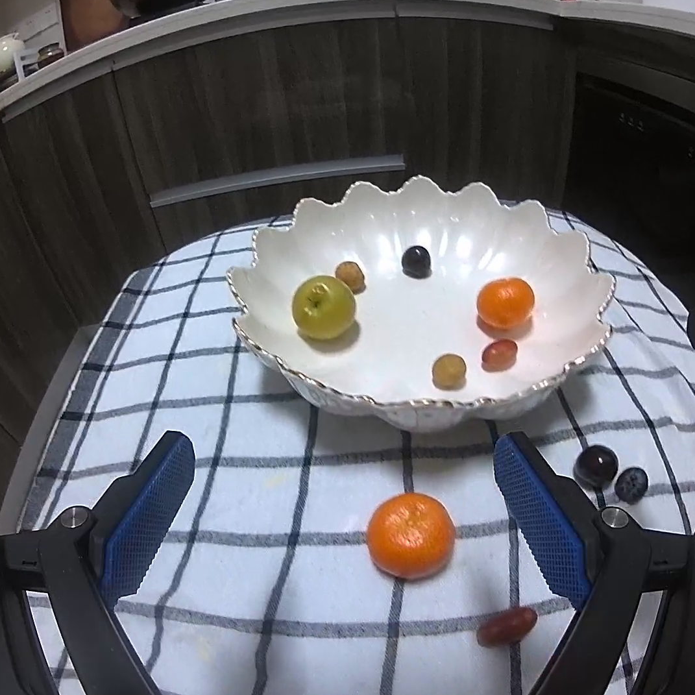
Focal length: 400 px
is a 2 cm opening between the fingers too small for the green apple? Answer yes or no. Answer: yes
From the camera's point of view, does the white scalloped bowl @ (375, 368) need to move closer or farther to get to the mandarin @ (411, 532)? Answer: closer
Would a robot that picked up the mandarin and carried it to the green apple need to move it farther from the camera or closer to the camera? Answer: farther
